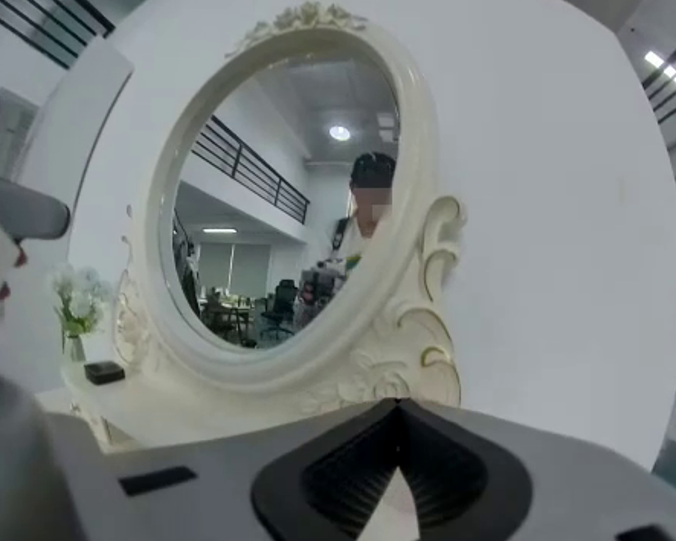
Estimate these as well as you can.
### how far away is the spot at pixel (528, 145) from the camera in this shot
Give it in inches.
Approximately 9.6 inches.

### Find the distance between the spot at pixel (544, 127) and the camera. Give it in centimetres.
Approximately 24.2 centimetres.

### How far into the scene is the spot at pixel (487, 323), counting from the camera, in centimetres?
Approximately 23.3 centimetres.

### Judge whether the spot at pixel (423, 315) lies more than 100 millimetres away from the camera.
Yes.

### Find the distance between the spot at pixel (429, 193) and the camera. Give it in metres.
Approximately 0.249 metres.

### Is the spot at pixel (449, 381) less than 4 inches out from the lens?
No.

